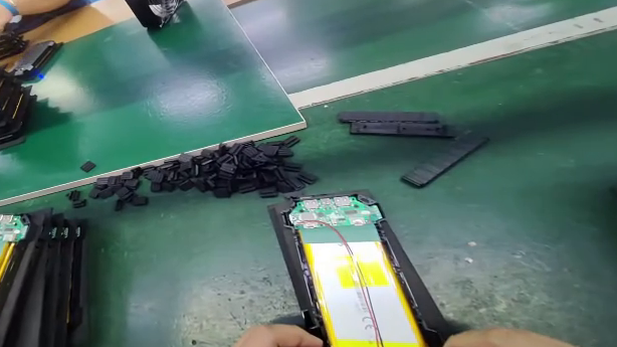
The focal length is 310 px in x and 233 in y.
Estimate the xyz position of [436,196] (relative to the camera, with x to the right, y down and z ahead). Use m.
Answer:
(0.119, 0.027, 0.401)

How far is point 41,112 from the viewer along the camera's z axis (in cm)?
50.3

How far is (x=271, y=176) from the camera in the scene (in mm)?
402

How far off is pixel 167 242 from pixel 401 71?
434mm

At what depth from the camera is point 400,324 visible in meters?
0.298

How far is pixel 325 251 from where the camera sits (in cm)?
32.0

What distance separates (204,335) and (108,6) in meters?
1.341

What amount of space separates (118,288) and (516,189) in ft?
1.440

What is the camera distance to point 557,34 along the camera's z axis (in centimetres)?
49.7

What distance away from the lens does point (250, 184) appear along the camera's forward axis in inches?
15.78

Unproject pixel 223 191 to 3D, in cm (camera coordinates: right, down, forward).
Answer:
(-10.3, 3.3, 40.2)

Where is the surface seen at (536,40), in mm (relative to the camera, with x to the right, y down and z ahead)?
(263, -223, 495)

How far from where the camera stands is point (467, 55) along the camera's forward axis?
1.615 ft

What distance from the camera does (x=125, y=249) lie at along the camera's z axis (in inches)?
14.52

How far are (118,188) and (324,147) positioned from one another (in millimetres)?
294

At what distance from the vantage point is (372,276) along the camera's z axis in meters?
0.313
